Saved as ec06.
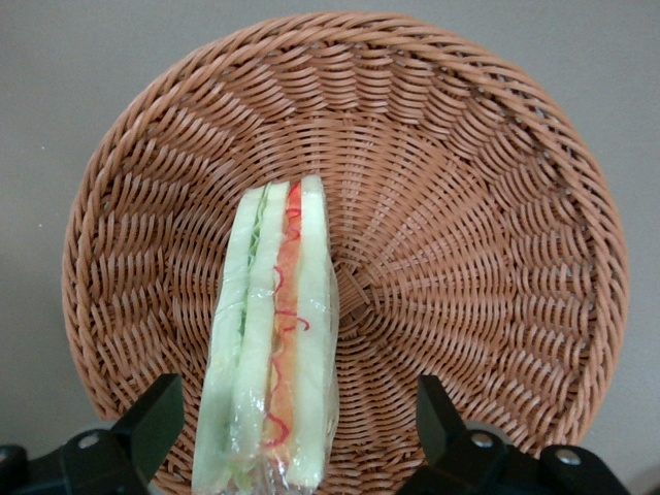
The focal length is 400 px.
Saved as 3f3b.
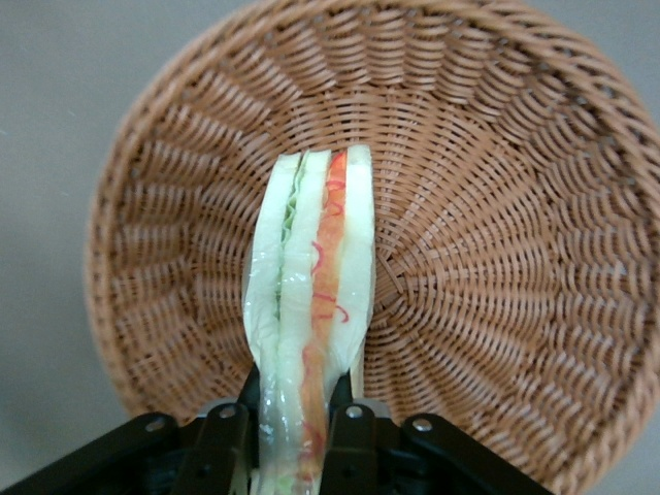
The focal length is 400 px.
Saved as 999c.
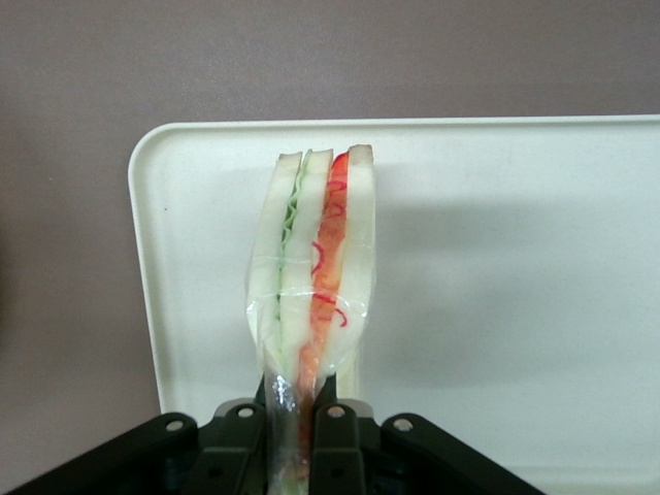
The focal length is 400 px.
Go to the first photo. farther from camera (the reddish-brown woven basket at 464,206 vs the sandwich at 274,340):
The reddish-brown woven basket
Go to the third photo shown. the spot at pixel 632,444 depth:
288 mm
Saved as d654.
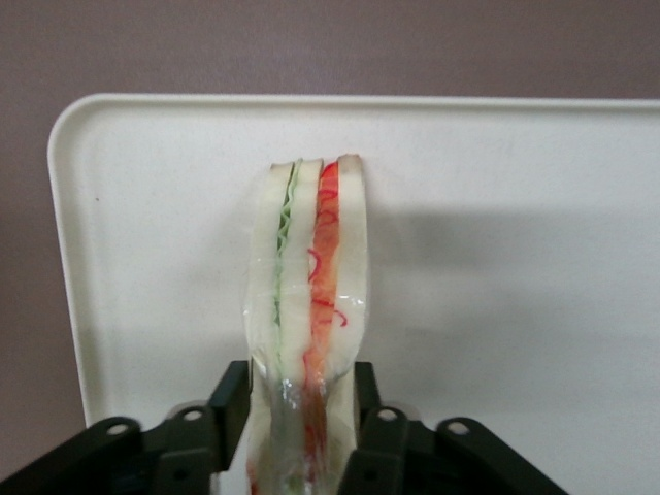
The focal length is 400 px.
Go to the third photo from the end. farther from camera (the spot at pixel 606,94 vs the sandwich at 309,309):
The spot at pixel 606,94
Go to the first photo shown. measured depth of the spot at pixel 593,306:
203 mm
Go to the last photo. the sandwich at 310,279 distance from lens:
157 mm
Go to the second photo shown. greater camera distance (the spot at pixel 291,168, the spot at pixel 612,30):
The spot at pixel 612,30
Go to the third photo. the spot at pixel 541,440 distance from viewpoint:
290 mm
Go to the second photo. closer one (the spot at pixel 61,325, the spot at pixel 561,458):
The spot at pixel 561,458
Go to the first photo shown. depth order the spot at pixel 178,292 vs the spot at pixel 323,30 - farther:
The spot at pixel 178,292
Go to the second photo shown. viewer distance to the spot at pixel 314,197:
162 mm
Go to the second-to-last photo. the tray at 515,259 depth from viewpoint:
257 mm
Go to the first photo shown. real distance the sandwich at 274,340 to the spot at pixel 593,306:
162 mm
